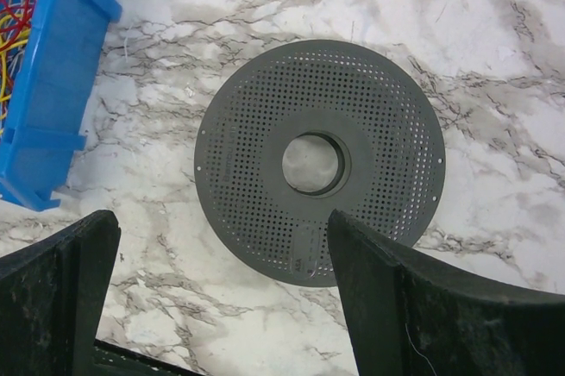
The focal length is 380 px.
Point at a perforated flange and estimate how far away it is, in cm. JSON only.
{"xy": [322, 89], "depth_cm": 29.8}
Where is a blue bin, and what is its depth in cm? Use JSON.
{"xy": [17, 168], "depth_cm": 29.1}
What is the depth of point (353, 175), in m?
0.297
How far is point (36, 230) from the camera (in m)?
0.396
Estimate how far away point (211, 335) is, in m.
0.381
